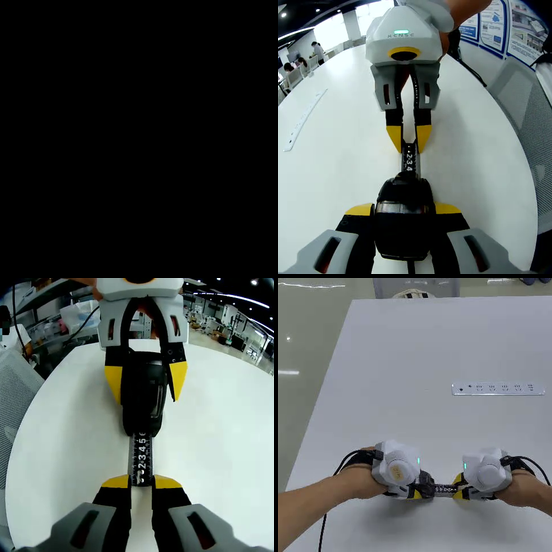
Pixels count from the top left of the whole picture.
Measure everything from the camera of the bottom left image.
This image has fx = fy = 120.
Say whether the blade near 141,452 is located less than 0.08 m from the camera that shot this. No.
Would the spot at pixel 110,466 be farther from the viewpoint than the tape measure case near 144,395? Yes.
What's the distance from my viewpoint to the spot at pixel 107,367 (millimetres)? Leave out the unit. 124
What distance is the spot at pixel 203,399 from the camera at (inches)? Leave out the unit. 7.8
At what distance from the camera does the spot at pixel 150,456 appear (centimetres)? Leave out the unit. 12.4
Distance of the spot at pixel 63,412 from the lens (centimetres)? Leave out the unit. 18.3
